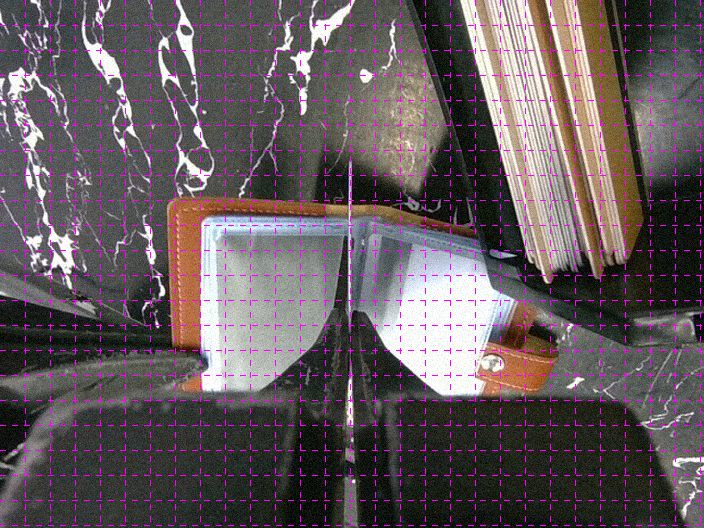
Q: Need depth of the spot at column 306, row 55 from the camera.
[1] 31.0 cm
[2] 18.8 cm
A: [2] 18.8 cm
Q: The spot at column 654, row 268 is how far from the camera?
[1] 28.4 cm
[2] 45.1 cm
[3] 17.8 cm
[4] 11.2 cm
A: [4] 11.2 cm
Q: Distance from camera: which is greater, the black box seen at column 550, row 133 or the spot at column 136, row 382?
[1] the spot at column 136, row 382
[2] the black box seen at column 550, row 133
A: [1] the spot at column 136, row 382
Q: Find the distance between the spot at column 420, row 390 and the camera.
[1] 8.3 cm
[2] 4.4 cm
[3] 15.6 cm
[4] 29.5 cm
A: [1] 8.3 cm
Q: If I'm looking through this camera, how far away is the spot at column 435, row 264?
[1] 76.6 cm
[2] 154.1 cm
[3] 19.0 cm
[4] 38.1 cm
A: [3] 19.0 cm
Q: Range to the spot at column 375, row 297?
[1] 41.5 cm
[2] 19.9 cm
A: [2] 19.9 cm
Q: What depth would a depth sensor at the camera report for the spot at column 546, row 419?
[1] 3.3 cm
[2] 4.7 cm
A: [1] 3.3 cm
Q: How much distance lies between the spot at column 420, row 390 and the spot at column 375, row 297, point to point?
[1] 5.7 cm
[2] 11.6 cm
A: [2] 11.6 cm
